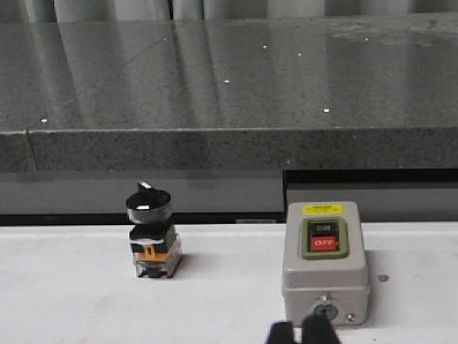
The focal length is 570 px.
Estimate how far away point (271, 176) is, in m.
0.519
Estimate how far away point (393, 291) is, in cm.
43.3
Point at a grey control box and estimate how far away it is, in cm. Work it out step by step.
Position in the image: (325, 267)
Edges: (283, 263), (366, 263)
Size in pixels = 366 - 283 = 83 px
Actual size ~ 5.6 cm
Distance from the camera = focal length * actual size / size in pixels = 570 * 5.6 / 83 = 38.5 cm
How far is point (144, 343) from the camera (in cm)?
39.1
